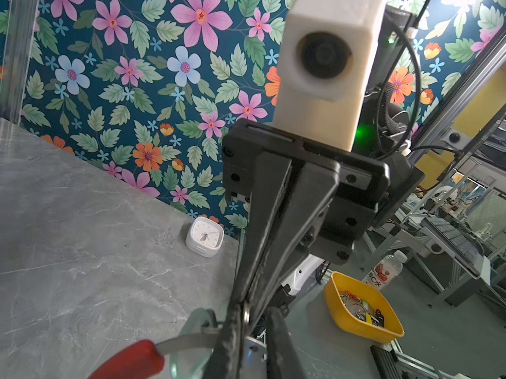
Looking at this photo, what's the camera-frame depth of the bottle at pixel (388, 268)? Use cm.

87.1

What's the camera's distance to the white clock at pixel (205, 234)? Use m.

0.653

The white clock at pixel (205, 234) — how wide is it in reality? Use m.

0.091

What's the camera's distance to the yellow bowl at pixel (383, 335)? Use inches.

27.6

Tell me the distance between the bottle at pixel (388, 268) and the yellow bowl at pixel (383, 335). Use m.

0.235

